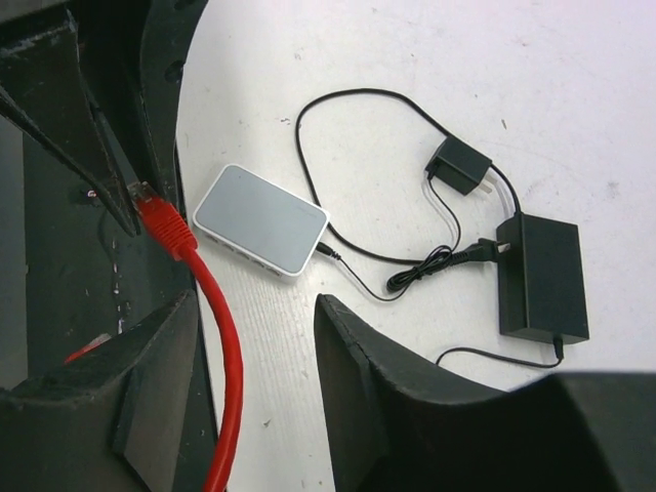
Judged from the camera's view, is the sentence 'the plug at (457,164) is not on the gripper's left' false or true?
True
If an object sitting exactly at the photo's centre swapped places with the plug, which way would the plug move, right or left?
Left
